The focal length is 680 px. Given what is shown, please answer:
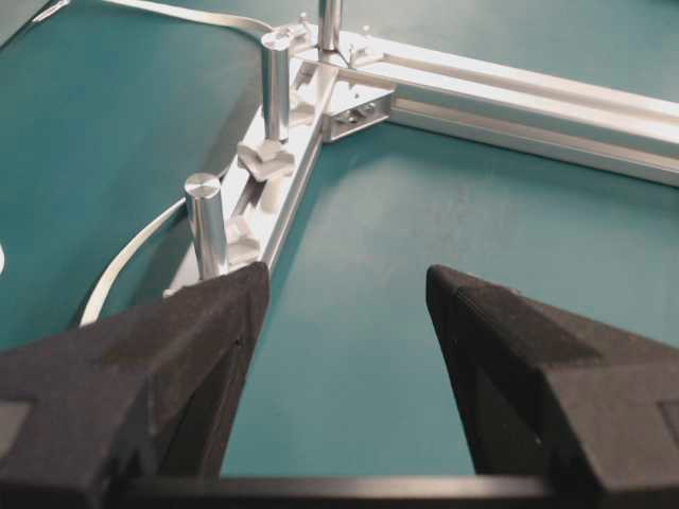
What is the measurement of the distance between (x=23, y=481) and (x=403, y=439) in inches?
7.64

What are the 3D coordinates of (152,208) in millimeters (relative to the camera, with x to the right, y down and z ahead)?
(-82, -20, 317)

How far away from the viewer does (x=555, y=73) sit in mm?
398

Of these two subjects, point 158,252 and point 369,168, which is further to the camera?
point 369,168

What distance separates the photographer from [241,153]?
300 millimetres

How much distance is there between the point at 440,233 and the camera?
1.050ft

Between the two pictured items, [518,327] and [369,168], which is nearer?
[518,327]

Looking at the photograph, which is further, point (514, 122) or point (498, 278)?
point (514, 122)

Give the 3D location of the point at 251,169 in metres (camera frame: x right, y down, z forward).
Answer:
(-0.033, -0.035, 0.295)

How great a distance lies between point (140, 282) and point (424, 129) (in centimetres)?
16.9

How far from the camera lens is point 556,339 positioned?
0.102 meters

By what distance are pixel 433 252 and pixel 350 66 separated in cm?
10.5

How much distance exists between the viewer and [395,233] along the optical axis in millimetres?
318

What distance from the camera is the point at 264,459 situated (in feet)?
0.823

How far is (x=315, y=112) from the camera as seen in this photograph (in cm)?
32.1

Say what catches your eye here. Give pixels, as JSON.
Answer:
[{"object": "flat white cable", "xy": [128, 256]}]

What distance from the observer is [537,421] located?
9.6cm

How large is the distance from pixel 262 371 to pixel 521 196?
0.522 feet
